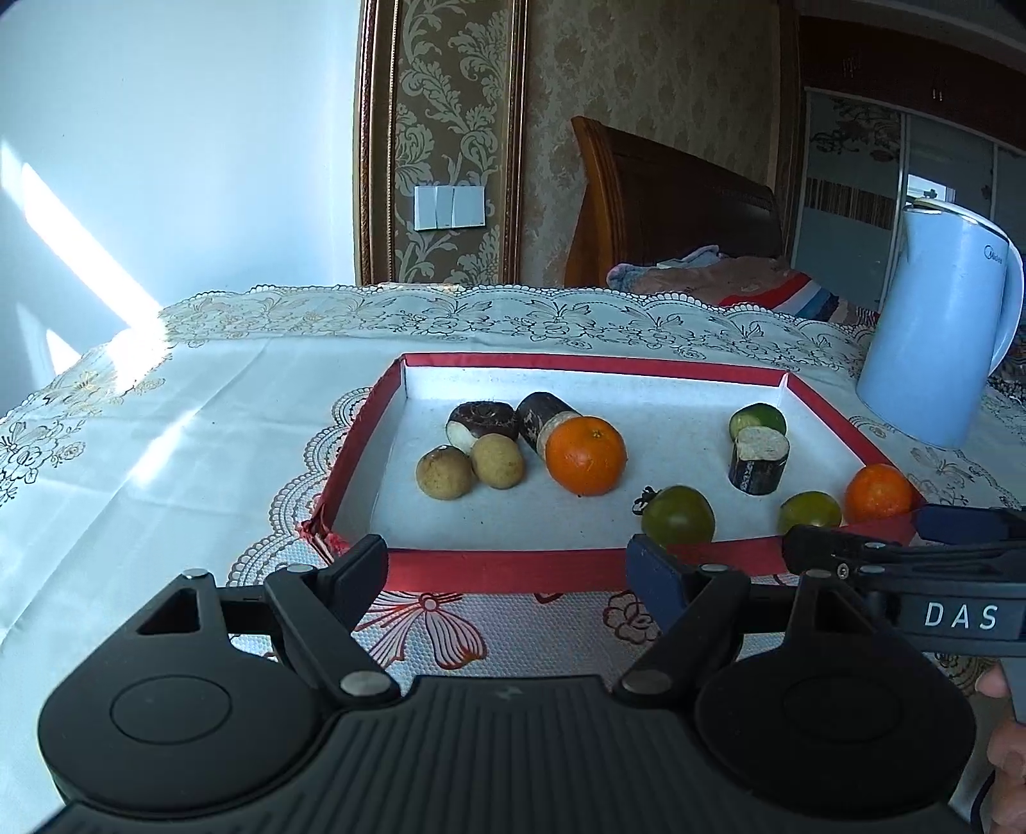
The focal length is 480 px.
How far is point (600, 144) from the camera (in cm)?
109.2
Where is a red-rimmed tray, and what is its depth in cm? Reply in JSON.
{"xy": [532, 537], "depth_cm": 22.8}
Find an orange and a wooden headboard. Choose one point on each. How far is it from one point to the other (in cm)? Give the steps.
Orange: pixel (585, 453), depth: about 24.3 cm
Wooden headboard: pixel (657, 204), depth: about 129.3 cm
Difference across the image: about 80.1 cm
Depth difference = 129.3 - 24.3 = 105.0 cm
Total distance = sqrt(difference across the image^2 + depth difference^2) = sqrt(80.1^2 + 105.0^2) = 132.1 cm
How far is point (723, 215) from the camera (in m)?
1.67
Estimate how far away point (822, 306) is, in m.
1.59
